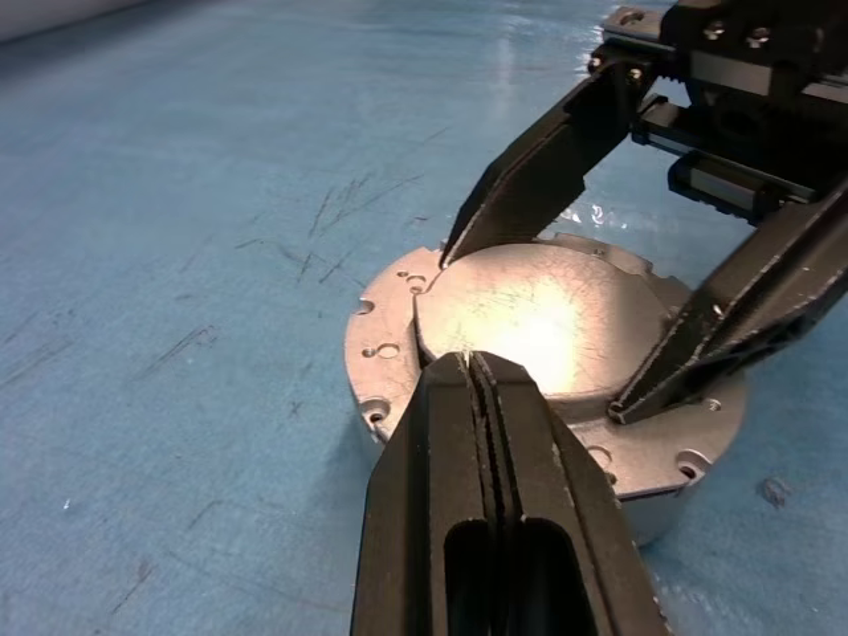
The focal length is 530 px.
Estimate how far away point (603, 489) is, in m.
0.07
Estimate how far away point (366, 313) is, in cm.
14.1
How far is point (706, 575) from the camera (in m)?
0.12
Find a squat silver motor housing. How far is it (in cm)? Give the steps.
Location: (573, 308)
Edge pixels: (360, 309), (737, 430)
Span in the image = sqrt((737 - 360)^2 + (430 - 309)^2) = 396 px
Real span: about 9.4 cm
Depth = focal length * real span / span in the image = 530 * 9.4 / 396 = 12.6 cm
